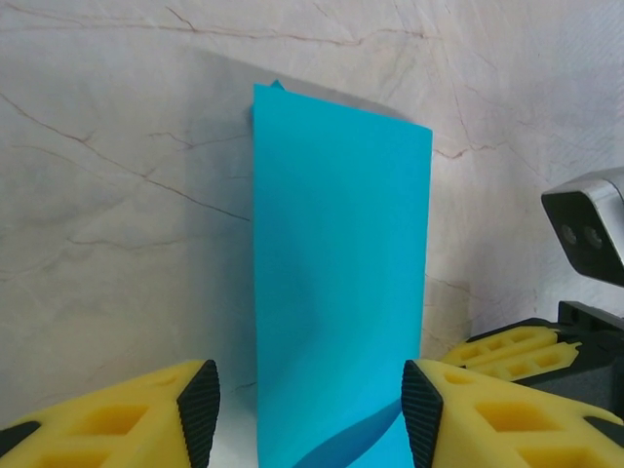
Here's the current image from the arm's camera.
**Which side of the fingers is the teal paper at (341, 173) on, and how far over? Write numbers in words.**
right: one centimetre

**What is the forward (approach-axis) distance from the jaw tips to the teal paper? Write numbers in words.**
five centimetres

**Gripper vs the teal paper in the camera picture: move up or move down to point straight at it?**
up

